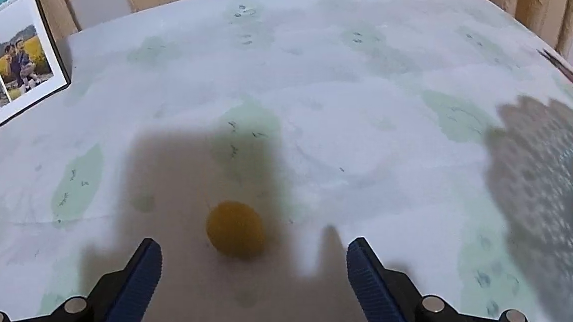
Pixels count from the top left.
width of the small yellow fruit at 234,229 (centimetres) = 2.7
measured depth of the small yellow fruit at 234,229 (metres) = 0.129
